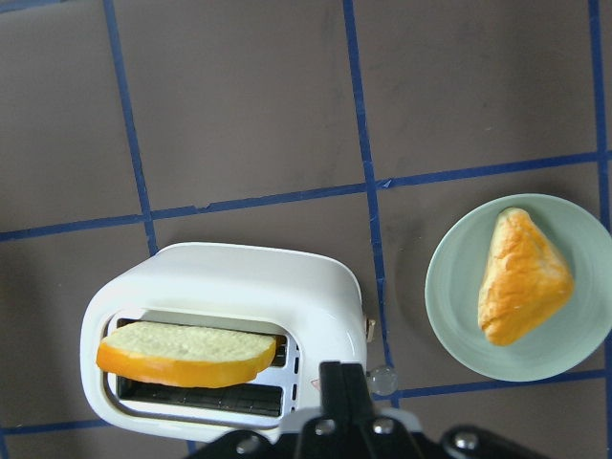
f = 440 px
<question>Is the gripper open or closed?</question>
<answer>It looks closed, though only part of it is in view.</answer>
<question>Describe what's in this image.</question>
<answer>A white toaster with a bread slice lying across its top sits on a grey tiled surface with blue lines, next to a pale green plate holding a golden-brown, roughly triangular pastry, with part of a dark gripper at the bottom edge.</answer>
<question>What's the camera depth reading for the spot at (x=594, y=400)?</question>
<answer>~49.4 cm.</answer>
